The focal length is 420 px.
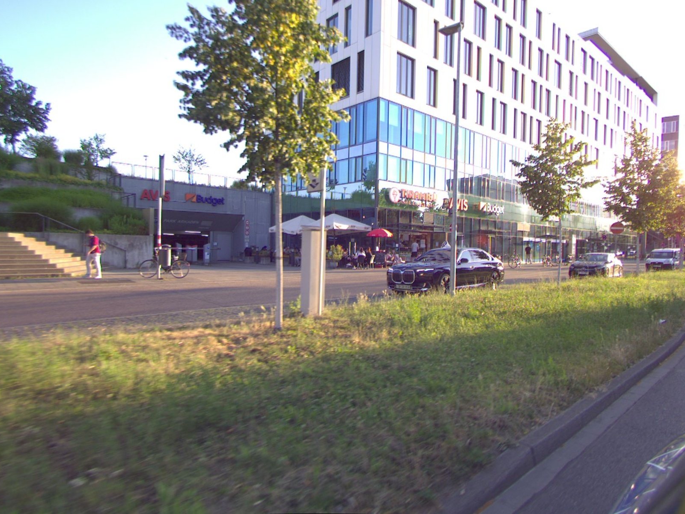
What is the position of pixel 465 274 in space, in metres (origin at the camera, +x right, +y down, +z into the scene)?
(3.93, 0.54, 13.89)

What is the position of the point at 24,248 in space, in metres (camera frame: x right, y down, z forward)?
(-11.94, -0.30, 15.33)

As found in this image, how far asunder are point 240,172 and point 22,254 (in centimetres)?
1289

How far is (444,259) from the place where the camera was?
545 inches

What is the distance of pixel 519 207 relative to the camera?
41.1 metres

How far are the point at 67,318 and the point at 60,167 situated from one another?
834 inches

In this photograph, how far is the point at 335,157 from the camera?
23.0 feet

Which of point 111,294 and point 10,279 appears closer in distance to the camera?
point 111,294

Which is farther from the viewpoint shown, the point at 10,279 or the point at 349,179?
the point at 349,179

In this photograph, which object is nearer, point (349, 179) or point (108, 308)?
point (108, 308)

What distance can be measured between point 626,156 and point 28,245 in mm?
26602

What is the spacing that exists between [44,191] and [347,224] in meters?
17.0

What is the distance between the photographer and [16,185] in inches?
862

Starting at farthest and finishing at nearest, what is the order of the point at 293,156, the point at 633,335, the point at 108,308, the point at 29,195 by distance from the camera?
the point at 29,195 → the point at 108,308 → the point at 633,335 → the point at 293,156

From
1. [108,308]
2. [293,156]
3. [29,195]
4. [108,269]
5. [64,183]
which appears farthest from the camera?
[64,183]

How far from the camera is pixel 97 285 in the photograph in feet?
42.8

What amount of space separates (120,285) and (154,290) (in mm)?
1579

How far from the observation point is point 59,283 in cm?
1279

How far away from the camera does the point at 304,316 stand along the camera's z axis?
25.4 ft

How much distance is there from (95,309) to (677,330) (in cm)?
1141

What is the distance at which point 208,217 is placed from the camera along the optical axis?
109 ft

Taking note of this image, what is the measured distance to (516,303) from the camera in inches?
386

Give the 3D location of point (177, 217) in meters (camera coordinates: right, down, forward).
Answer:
(-12.60, -2.89, 31.85)
